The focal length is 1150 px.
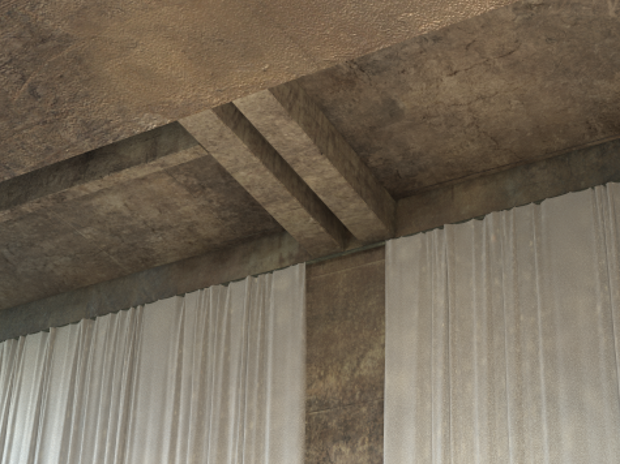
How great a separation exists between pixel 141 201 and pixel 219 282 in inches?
59.5

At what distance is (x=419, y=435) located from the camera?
12156mm

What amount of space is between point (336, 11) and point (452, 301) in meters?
9.30

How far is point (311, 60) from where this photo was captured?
3939 mm

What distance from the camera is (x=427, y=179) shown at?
13839 mm

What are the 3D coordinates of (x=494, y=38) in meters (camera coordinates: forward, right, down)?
(11.82, 1.84, -1.92)

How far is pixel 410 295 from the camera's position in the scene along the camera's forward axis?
13164mm

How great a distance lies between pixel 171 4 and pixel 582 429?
8622mm

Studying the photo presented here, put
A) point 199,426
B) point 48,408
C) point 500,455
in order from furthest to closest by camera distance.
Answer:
point 48,408, point 199,426, point 500,455

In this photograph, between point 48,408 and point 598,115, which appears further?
point 48,408

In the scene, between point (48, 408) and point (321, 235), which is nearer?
point (321, 235)

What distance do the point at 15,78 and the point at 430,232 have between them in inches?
384

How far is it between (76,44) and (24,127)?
0.53 metres

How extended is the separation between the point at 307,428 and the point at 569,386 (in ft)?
10.3

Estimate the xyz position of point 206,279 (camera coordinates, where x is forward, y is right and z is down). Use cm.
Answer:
(1513, -136, 63)

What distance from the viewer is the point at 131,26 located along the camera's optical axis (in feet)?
12.6

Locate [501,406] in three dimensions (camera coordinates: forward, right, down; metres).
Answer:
(11.91, 2.00, 1.82)

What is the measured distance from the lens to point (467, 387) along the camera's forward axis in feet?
40.1

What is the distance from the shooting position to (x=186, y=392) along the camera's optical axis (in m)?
14.1

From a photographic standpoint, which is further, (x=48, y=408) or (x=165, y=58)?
(x=48, y=408)

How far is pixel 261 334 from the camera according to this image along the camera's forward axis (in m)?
14.0

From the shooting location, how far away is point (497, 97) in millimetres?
12567

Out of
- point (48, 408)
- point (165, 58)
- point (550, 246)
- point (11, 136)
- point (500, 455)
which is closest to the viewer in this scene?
point (165, 58)
